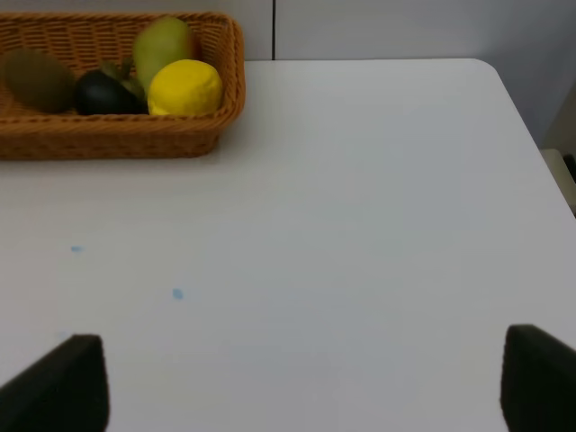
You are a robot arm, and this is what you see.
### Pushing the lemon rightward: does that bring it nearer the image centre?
yes

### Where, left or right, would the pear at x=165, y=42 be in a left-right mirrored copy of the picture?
right

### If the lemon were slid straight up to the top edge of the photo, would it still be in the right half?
no

